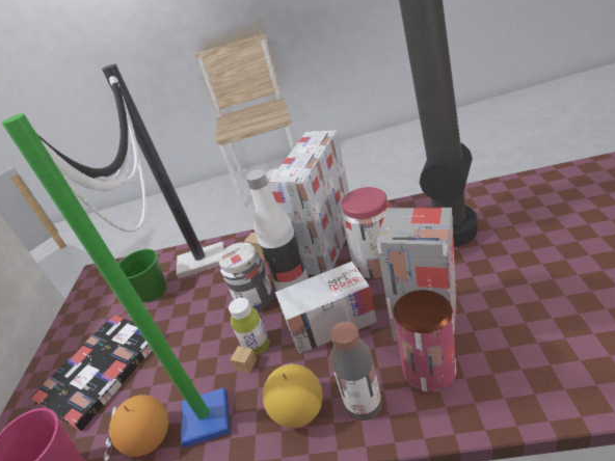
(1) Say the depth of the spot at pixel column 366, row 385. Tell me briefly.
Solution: About 514 millimeters from the camera.
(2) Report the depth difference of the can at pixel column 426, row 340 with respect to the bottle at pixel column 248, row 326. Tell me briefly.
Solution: About -135 millimeters.
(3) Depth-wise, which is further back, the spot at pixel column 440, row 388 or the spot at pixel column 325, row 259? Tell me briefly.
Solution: Farther: the spot at pixel column 325, row 259
